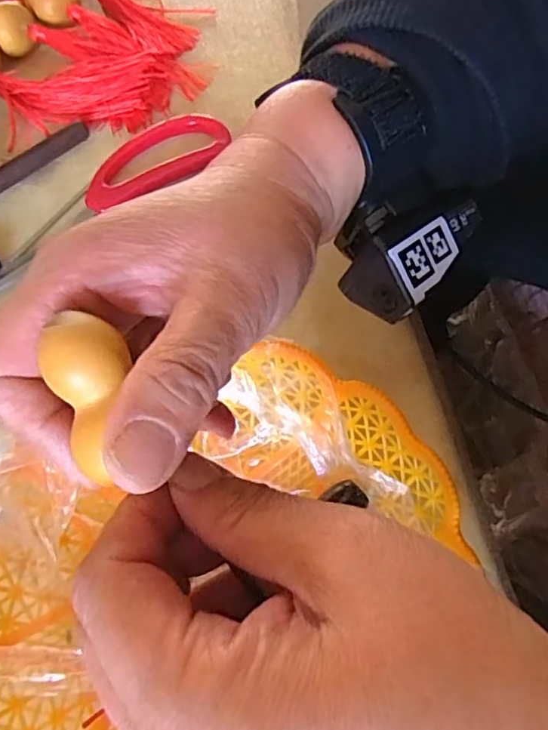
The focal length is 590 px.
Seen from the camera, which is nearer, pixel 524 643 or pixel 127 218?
pixel 524 643

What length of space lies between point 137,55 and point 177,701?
0.406 meters

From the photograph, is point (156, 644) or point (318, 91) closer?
point (156, 644)

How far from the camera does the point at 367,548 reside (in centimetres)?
13.6

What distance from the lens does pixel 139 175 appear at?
36.1 cm

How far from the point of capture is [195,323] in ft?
0.509

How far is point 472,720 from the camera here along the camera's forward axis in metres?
0.114

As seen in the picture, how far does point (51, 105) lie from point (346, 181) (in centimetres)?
27.8

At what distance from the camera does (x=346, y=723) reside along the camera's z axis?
11.5cm

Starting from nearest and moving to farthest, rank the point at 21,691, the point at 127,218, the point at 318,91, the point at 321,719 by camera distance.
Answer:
1. the point at 321,719
2. the point at 127,218
3. the point at 318,91
4. the point at 21,691

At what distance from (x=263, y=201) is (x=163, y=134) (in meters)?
0.226

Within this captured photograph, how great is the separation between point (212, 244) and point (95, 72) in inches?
11.77

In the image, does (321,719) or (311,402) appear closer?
(321,719)

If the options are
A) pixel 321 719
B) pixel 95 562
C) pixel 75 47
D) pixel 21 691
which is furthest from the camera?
pixel 75 47

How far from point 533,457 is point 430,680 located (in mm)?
464

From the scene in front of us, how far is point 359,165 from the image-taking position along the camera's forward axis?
0.683ft

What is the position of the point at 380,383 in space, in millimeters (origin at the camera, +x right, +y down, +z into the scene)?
(56, 9, 306)

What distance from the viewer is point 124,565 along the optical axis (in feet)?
0.467

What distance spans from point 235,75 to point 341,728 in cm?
39.5

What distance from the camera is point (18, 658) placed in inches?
9.90

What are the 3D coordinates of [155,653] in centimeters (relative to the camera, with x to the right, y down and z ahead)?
(-2.4, 5.8, 12.6)

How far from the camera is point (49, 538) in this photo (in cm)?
27.1

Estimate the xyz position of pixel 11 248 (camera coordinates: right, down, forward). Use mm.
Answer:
(-160, -73, 364)
